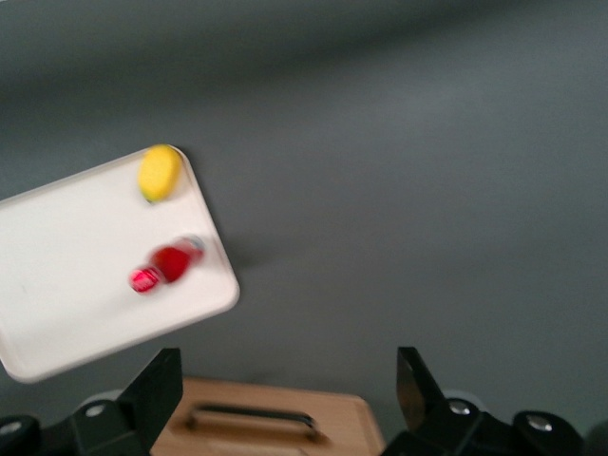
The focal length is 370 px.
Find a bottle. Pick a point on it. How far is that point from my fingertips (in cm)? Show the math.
Where the fingertips would meet: at (285, 354), depth ~ 15.5 cm
Bottle: at (172, 260), depth ~ 43.1 cm
Ahead = object depth - fingertip depth = 43.1 - 15.5 = 27.6 cm
Right of the fingertips ~ -15.0 cm
Down from the fingertips ~ -1.5 cm
Straight-line distance = sqrt(ahead**2 + right**2 + down**2) = sqrt(27.6**2 + (-15.0)**2 + (-1.5)**2) = 31.4 cm
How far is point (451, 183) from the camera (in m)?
0.586
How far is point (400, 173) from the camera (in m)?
0.578
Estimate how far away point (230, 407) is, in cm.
50.3
